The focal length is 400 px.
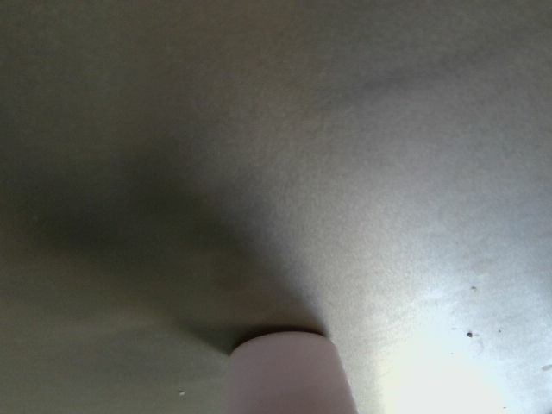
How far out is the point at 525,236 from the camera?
14.8cm

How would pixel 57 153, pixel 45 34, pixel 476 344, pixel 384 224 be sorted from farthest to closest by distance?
pixel 476 344, pixel 384 224, pixel 57 153, pixel 45 34

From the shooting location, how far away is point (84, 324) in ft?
0.566

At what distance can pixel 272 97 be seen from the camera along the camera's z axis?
9.4 cm

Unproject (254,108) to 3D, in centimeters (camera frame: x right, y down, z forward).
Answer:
(-0.5, -2.3, 9.6)

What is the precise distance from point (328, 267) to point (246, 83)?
8.5 cm

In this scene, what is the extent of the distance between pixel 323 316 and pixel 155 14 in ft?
0.485

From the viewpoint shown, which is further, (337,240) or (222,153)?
(337,240)

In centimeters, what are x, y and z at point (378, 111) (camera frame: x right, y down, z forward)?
(2.5, -2.3, 9.9)

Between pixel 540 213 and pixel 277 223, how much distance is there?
0.299 ft

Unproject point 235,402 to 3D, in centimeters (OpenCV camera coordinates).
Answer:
(-1.8, 8.6, 17.5)

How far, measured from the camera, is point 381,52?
0.087 metres

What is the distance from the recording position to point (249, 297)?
0.166 meters

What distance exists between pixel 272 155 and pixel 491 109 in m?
0.057

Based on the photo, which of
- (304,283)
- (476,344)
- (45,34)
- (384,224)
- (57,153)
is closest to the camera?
(45,34)

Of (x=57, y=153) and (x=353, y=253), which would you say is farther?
(x=353, y=253)

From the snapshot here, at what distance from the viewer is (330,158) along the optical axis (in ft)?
0.361

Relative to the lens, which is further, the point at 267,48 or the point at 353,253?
the point at 353,253

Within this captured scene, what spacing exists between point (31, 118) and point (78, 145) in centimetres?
1.1

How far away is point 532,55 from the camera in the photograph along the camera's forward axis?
0.091m

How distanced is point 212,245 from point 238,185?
0.031m

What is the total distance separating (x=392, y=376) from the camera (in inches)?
10.30

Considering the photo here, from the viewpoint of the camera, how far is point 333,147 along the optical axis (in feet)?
0.351
